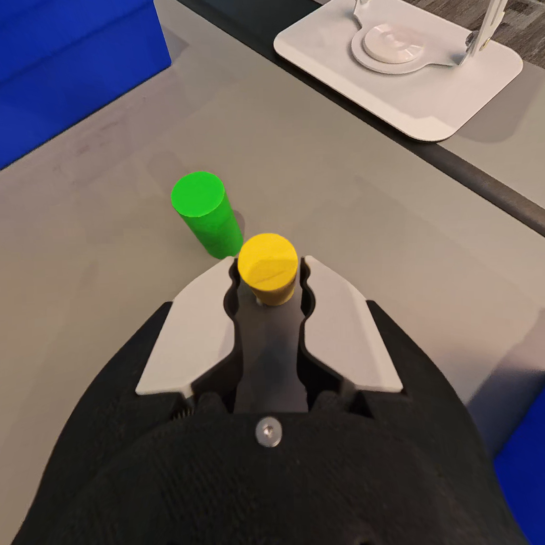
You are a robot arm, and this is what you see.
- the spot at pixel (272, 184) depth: 20.3 centimetres.
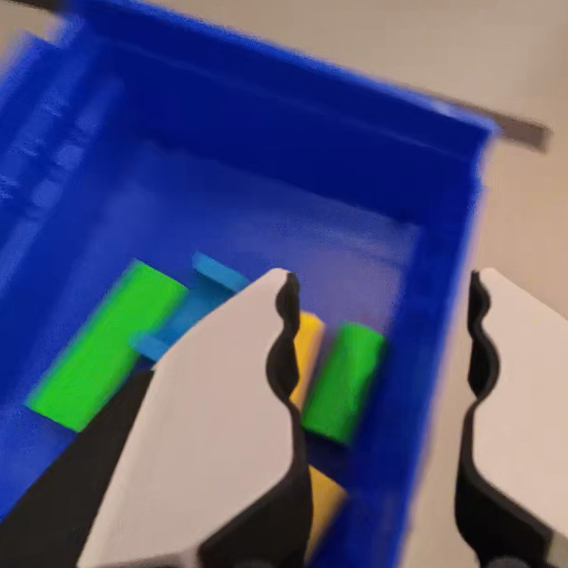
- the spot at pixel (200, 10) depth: 38.6 centimetres.
